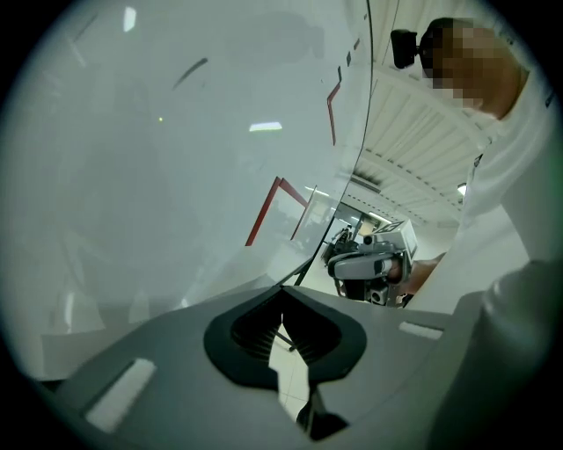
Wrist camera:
camera range to the spot at x=227, y=251 (feet): 0.4
depth order the spot at x=361, y=174 vs the spot at x=383, y=163 - farther: spot at x=361, y=174
further back: the spot at x=325, y=168 or the spot at x=196, y=288: spot at x=325, y=168
range to the spot at x=385, y=145 (feet): 5.8
